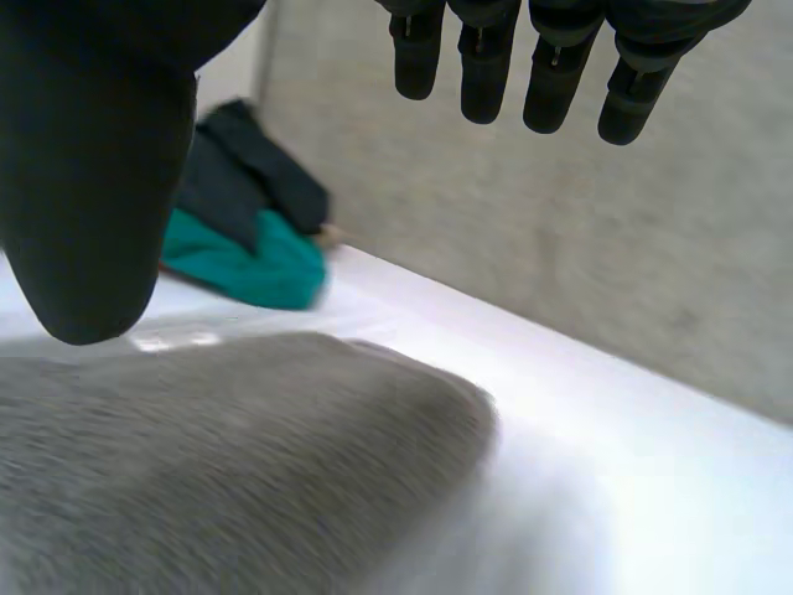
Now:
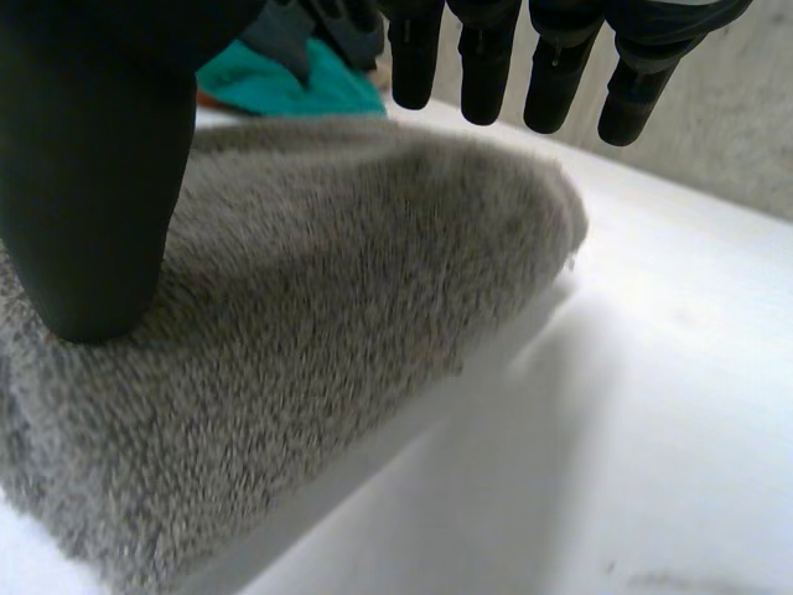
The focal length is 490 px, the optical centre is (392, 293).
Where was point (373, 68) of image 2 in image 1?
[320, 232]
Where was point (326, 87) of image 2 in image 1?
[273, 255]
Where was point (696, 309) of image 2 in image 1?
[581, 485]
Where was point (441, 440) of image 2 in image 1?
out of view
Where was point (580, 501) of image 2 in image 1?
out of view
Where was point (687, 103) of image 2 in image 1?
[589, 277]
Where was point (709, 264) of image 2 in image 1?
[602, 434]
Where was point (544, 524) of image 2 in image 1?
out of view
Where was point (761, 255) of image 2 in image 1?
[652, 422]
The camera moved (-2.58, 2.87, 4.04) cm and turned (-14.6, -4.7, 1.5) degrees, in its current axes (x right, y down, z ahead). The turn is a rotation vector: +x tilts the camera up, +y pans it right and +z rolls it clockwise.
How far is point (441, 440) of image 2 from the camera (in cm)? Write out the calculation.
Same point in image 1: out of view, so can't triangulate
Estimated depth ≈ 16.0 cm
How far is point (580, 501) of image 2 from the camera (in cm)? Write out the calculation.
Same point in image 1: out of view, so can't triangulate
Estimated depth ≈ 14.9 cm
